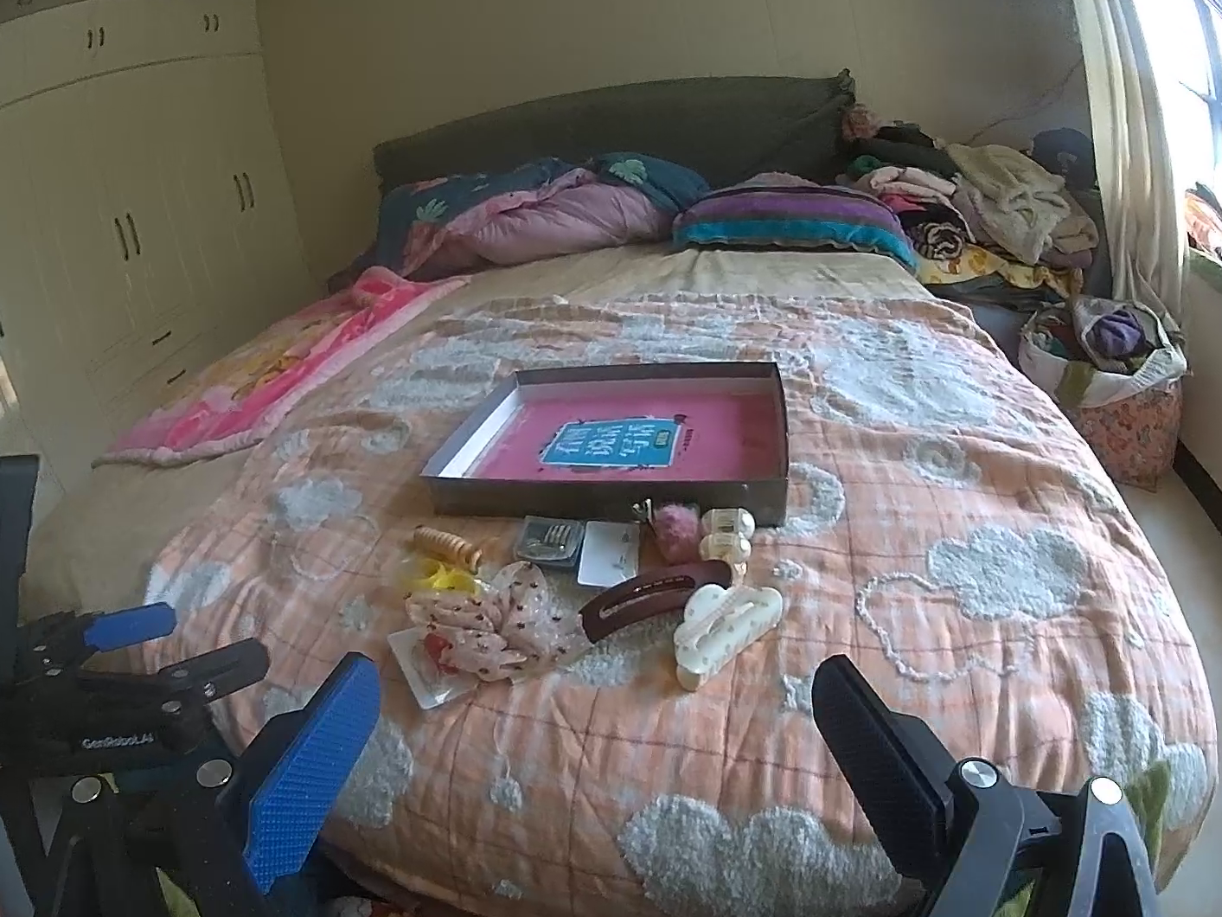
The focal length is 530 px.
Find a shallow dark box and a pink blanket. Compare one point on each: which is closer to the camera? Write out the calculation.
Shallow dark box: at (662, 387), depth ~ 56.8 cm
Pink blanket: at (244, 395), depth ~ 87.2 cm
Compare the depths: 56.8 < 87.2
Closer: shallow dark box
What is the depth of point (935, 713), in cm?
23.9
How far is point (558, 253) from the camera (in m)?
1.410
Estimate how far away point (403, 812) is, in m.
0.276
